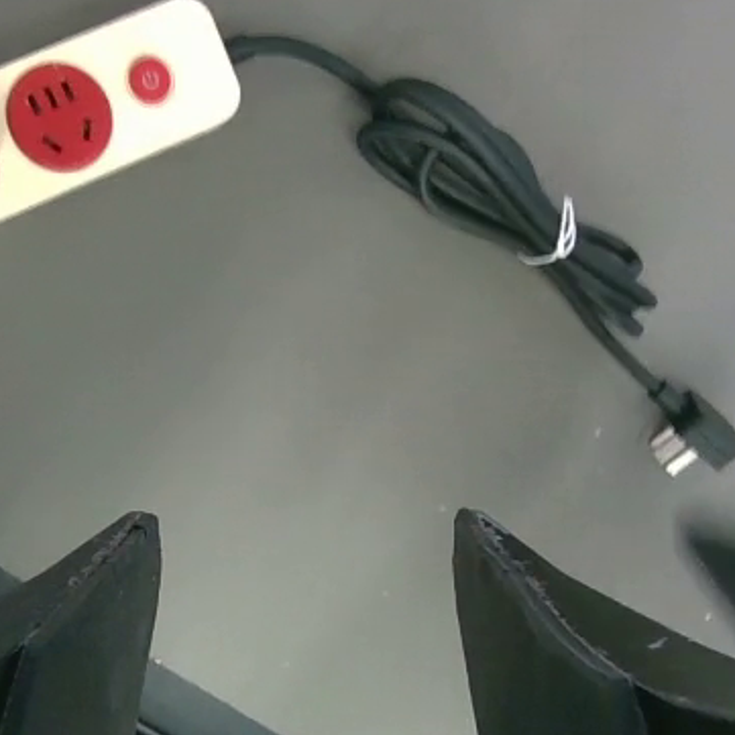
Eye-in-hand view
> Using clock directions with 12 straight ahead, is the white power strip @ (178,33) nearer 3 o'clock or 9 o'clock for someone in front of the camera facing it?
3 o'clock
> If the gripper shifted slightly left, as seen from its camera, would its distance to the white power strip become smaller or larger?
smaller
